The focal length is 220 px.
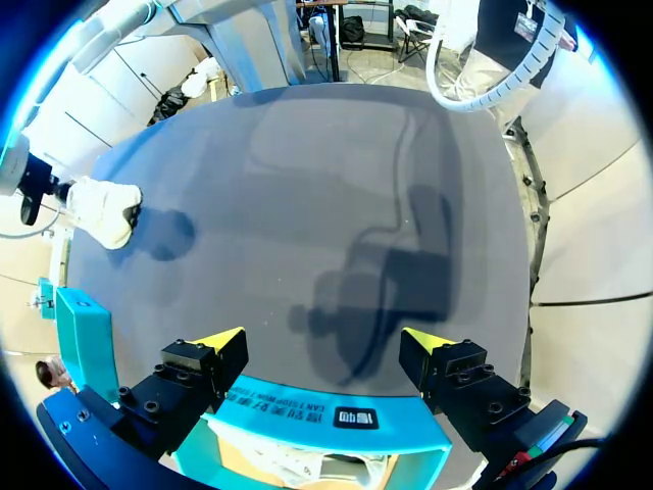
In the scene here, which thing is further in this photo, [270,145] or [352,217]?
[270,145]

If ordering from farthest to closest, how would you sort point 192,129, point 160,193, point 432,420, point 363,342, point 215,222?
point 192,129
point 160,193
point 215,222
point 363,342
point 432,420

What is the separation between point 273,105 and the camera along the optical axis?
1.360 feet

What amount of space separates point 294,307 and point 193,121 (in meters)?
0.571

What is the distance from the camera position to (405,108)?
1.233 ft

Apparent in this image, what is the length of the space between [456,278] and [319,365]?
0.257m

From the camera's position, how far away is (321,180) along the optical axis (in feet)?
1.175

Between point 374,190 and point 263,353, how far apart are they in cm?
32.4

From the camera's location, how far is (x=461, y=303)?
29.1cm

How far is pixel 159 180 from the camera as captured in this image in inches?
16.44

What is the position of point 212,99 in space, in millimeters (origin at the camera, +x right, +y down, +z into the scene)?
(-1115, -1497, 1546)

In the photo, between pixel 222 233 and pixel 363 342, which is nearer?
pixel 363 342

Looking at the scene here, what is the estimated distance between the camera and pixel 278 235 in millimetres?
346

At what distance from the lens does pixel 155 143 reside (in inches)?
18.14

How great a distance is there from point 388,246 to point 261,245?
0.203 metres

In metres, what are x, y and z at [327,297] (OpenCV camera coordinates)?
(0.003, 0.071, 0.318)

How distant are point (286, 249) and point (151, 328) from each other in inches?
14.46

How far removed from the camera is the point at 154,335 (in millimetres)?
336

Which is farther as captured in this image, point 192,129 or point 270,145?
point 192,129

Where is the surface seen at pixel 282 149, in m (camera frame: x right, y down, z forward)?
(-0.083, -0.195, 0.382)

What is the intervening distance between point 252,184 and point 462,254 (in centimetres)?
39.1

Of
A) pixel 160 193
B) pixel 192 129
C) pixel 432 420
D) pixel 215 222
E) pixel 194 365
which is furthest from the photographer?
pixel 192 129

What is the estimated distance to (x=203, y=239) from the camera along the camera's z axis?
0.362m
